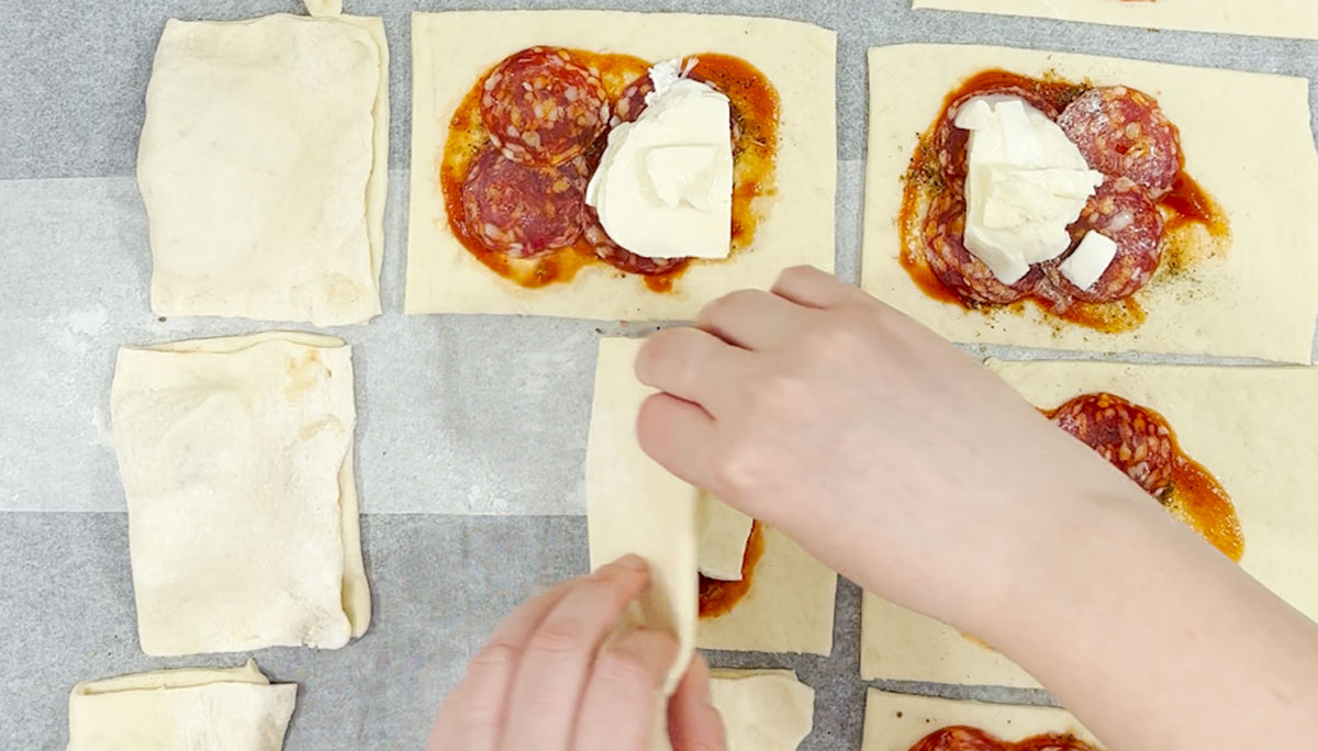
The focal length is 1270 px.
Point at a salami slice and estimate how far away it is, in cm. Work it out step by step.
Location: (1125, 136)
Edge pixels: (1072, 101), (1179, 171)
Apparent size = √((1179 − 1072)² + (171 − 101)²) = 128 px
Real size ≈ 4.0 cm
Distance = focal length × real size ÷ apparent size = 1270 × 4.0 ÷ 128 = 39.7 cm
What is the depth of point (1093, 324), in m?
0.399
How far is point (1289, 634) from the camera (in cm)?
26.2
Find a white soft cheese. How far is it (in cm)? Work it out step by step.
Location: (670, 171)
Edge pixels: (657, 256), (678, 60)
Apparent size = √((678 − 657)² + (256 − 60)²) = 197 px
Real size ≈ 5.9 cm
Distance = focal length × real size ÷ apparent size = 1270 × 5.9 ÷ 197 = 38.0 cm
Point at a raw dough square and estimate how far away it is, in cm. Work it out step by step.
Location: (655, 42)
Edge pixels: (414, 172), (833, 137)
Apparent size = √((833 − 414)² + (172 − 137)²) = 420 px
Real size ≈ 13.3 cm
Distance = focal length × real size ÷ apparent size = 1270 × 13.3 ÷ 420 = 40.2 cm
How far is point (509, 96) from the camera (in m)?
0.393
